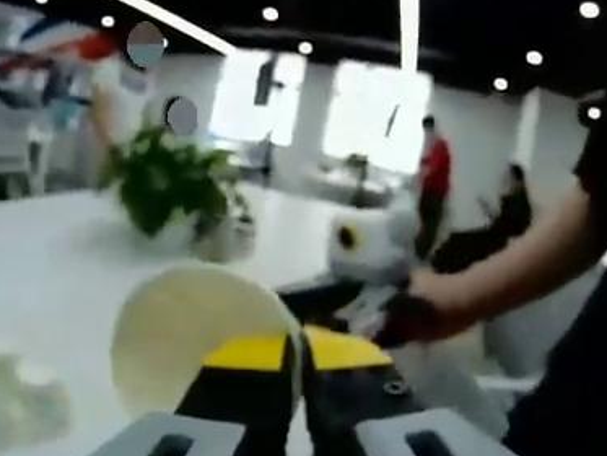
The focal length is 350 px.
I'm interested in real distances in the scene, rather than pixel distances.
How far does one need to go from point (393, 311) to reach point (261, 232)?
39.25 inches

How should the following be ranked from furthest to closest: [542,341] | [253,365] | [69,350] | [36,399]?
1. [542,341]
2. [69,350]
3. [36,399]
4. [253,365]

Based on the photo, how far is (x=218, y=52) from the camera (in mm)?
5410

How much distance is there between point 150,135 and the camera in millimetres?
855

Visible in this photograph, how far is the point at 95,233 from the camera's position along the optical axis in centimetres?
85.8

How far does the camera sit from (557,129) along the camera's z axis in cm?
361.0

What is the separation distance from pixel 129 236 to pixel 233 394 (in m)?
0.953

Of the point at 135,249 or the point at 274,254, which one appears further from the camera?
the point at 274,254

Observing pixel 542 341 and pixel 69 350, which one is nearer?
pixel 69 350

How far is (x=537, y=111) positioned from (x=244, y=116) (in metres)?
4.535

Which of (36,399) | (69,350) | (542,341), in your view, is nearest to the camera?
(36,399)

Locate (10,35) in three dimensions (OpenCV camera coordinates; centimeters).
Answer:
(-414.2, -254.6, 296.6)

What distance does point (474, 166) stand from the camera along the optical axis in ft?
15.833

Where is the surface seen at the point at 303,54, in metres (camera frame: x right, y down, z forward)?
(0.021, -2.895, 5.318)

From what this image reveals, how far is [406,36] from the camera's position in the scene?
3.469 meters

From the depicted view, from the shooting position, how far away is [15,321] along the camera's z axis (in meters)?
0.413

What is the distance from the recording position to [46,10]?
3.385m

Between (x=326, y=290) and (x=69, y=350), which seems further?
(x=69, y=350)

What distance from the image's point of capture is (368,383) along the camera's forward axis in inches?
3.47

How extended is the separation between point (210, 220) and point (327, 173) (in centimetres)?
298.1

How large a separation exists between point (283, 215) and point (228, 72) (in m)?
4.814

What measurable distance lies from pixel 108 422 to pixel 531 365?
1.199 meters

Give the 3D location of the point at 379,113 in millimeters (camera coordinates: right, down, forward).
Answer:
(1211, -1762, 5114)
